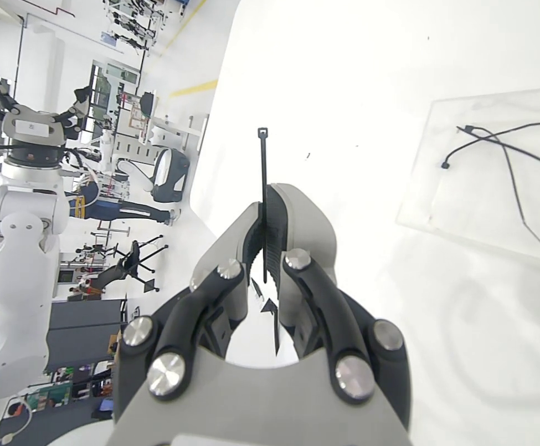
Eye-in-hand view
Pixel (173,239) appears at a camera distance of 3.2 m.
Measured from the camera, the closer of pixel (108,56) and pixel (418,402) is pixel (418,402).
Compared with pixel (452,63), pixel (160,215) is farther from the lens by 3.0 m.
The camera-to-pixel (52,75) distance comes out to 4.7 m.
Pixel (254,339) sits 1.5 m from the camera.
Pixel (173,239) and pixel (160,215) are 0.4 m apart.
